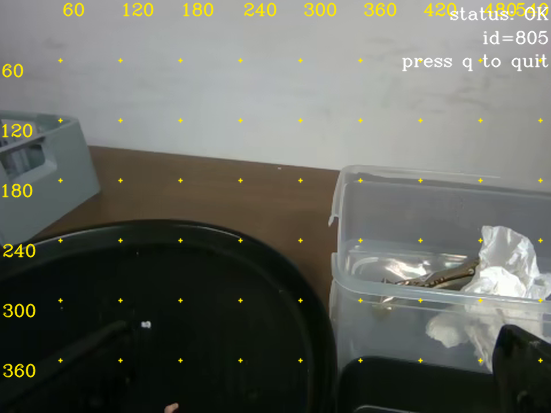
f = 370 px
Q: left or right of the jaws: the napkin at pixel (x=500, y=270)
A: Right, no doubt.
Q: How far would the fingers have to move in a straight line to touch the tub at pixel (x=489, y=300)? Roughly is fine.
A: Looks like 0.17 meters.
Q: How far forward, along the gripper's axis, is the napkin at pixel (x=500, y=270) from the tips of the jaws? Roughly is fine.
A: I'd say 0.17 meters.
